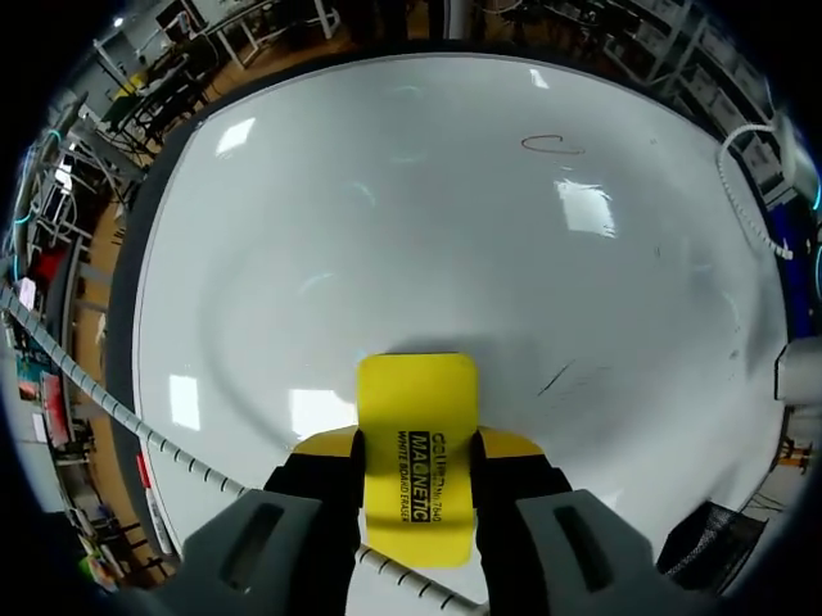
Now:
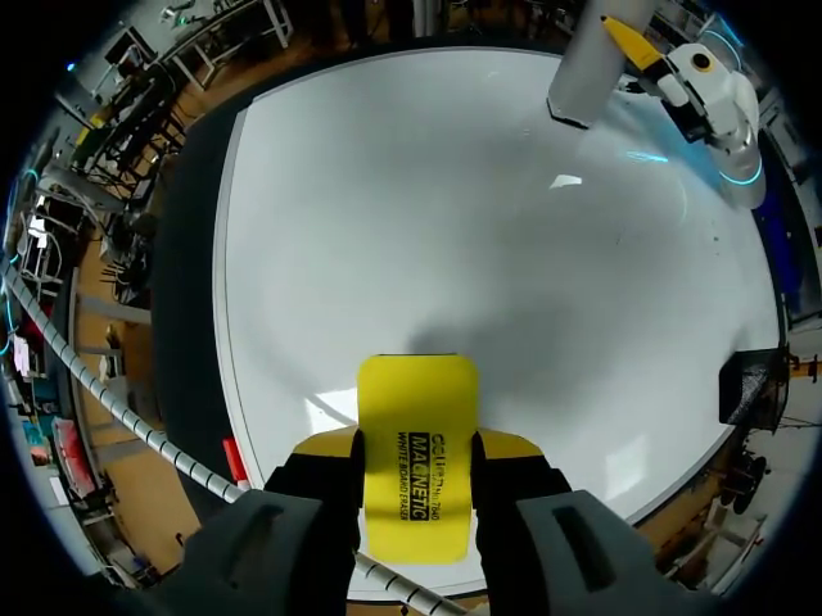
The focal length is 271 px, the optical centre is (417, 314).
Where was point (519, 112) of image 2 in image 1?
[460, 145]
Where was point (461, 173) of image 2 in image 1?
[324, 252]
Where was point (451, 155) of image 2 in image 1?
[324, 222]
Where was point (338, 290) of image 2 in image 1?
[194, 373]
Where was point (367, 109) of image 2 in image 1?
[273, 146]
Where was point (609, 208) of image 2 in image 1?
[560, 321]
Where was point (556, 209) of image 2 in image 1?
[450, 322]
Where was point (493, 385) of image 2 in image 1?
hidden
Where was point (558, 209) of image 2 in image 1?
[452, 322]
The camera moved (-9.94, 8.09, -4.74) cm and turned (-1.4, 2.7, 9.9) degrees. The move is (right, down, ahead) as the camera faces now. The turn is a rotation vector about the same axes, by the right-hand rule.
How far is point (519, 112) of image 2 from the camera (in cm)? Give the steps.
In image 1: (460, 145)
Lens distortion: too large to triangulate
Depth by eye: about 19.9 cm
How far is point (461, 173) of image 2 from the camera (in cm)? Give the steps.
In image 1: (324, 252)
Lens distortion: too large to triangulate
Depth by eye: about 18.9 cm
